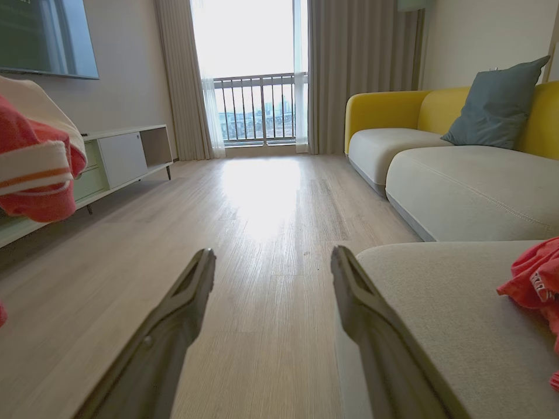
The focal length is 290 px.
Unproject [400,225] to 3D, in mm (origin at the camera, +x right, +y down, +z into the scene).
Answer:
(606, 80, 1482)

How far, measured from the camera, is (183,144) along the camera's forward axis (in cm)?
359.8

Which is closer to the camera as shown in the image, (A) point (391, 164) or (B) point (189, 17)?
(A) point (391, 164)

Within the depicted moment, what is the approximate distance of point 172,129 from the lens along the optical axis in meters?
3.503

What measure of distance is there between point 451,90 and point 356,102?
2.653 feet

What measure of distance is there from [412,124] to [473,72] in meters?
0.596

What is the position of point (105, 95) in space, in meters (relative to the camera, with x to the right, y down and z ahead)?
(-1.386, -0.909, 2.254)

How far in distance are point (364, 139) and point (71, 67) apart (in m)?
2.088

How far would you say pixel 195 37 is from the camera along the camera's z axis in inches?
125.78

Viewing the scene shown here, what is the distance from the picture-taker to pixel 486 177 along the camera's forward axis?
3.109 feet

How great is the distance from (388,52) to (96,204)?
134.46 inches

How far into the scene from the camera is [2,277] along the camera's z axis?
117.6 cm

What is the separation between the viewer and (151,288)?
1060 millimetres

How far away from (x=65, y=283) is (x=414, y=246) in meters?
1.249

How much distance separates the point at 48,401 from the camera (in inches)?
25.58

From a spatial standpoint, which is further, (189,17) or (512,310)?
(189,17)

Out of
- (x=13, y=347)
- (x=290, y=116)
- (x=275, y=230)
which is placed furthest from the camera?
(x=290, y=116)

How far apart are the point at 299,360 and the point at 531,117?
152.0 cm

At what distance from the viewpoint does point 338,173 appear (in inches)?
101.26

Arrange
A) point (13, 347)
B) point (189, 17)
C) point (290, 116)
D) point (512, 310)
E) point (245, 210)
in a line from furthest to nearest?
point (290, 116) > point (189, 17) > point (245, 210) > point (13, 347) > point (512, 310)

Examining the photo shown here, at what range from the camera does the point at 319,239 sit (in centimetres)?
137.0

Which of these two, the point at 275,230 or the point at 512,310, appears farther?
the point at 275,230

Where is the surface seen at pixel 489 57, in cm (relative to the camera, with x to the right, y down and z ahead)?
(159.6, -115.8, 222.2)
